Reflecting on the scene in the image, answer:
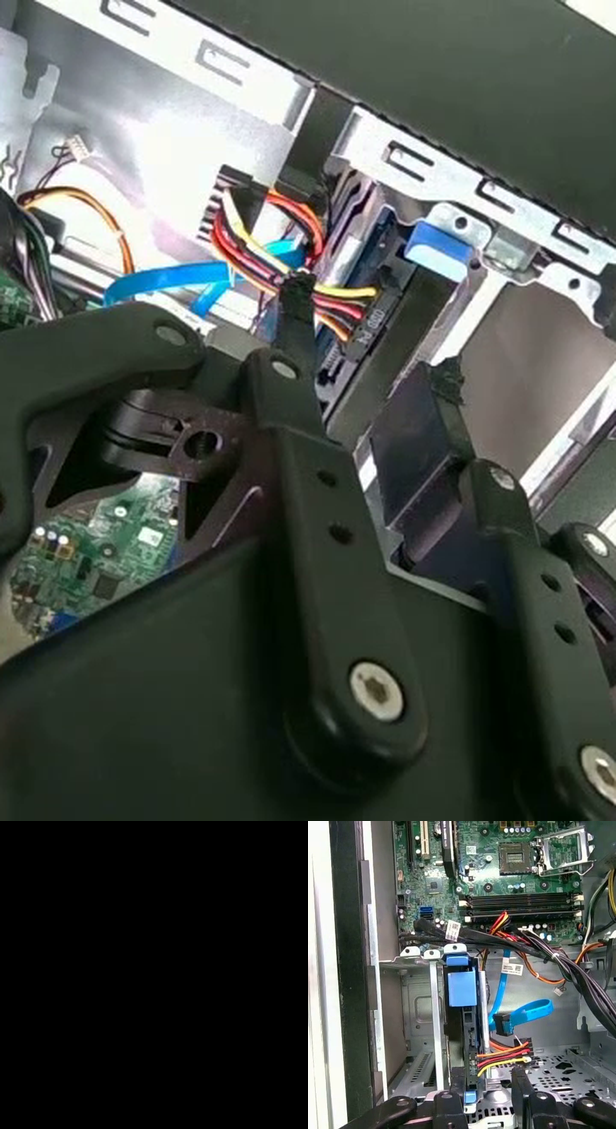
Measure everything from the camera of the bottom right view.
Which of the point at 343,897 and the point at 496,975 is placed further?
the point at 496,975

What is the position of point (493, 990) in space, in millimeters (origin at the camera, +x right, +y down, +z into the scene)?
(44, 22, 350)

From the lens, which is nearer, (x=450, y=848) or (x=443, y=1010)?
(x=443, y=1010)

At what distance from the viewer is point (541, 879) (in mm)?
334

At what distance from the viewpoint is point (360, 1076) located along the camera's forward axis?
179 millimetres

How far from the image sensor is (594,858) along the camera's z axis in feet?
1.008

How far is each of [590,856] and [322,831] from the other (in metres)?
0.360

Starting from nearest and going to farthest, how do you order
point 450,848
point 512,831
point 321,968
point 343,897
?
1. point 343,897
2. point 450,848
3. point 512,831
4. point 321,968

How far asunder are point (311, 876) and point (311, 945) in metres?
0.096

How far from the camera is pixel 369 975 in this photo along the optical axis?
0.184 metres

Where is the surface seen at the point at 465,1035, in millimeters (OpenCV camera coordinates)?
(3, 47, 199)

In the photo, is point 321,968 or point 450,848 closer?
point 450,848

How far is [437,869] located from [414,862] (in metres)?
0.031

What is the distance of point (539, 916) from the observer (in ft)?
1.029

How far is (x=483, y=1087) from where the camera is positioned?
202 millimetres

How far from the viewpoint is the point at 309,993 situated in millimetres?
355

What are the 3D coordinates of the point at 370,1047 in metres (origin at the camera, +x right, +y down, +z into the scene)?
(-0.064, 0.051, 0.180)

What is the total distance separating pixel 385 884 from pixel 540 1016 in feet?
0.738

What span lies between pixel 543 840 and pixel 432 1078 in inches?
12.61

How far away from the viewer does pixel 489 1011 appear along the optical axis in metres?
0.348

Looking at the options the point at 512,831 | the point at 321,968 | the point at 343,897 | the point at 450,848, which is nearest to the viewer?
the point at 343,897

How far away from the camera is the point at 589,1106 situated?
0.100 m

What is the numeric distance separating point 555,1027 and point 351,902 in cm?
29.5
